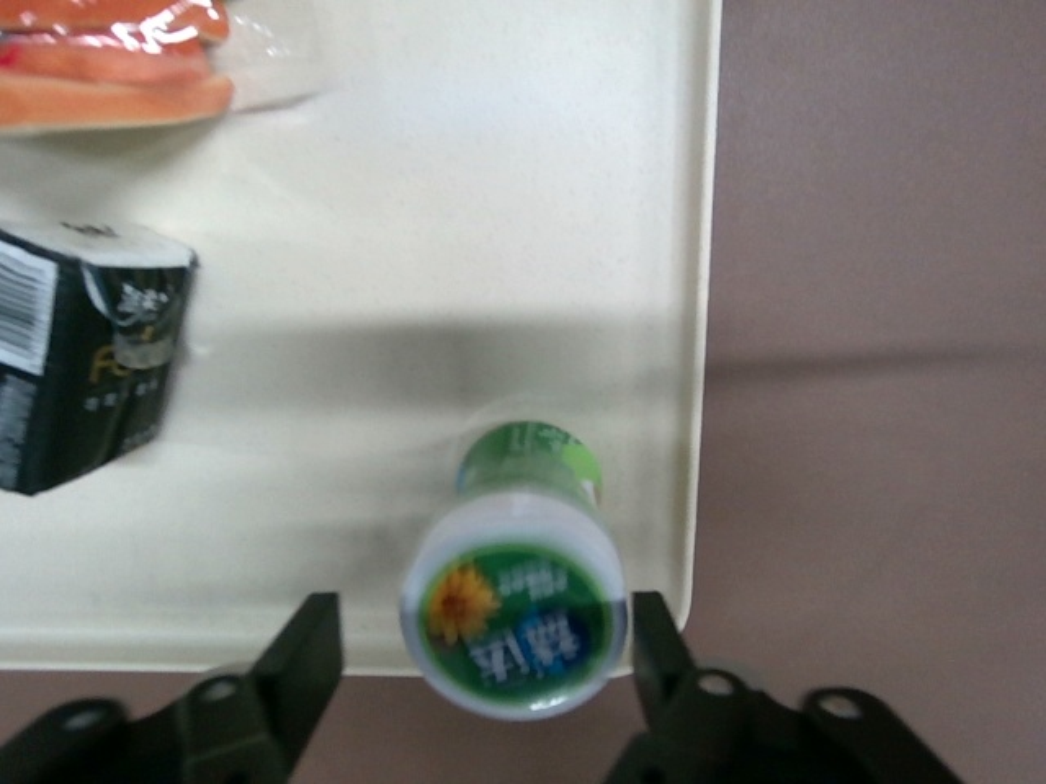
Quick check: is the green gum less than 0.068m wide?
[A] Yes
[B] No

[A]

Which vertical direction in the image is the green gum from the tray at pixel (409, 213)? Pick up or down.
[A] up
[B] down

[B]

